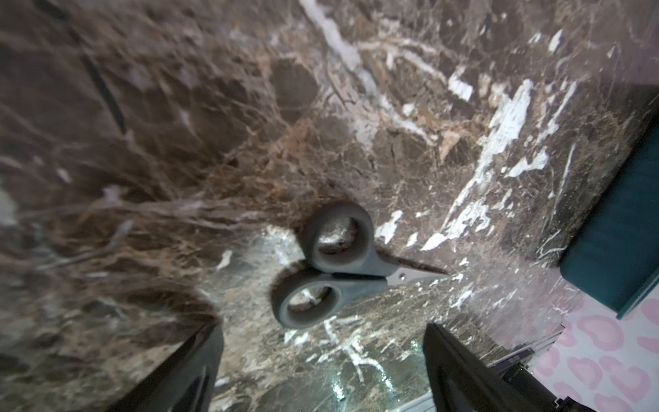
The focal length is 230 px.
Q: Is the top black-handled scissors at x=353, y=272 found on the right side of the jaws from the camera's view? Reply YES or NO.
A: YES
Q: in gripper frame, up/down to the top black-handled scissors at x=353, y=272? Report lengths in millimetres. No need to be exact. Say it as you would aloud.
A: Eleven millimetres up
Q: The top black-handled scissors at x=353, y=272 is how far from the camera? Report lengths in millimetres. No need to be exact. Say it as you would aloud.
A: One hundred eleven millimetres
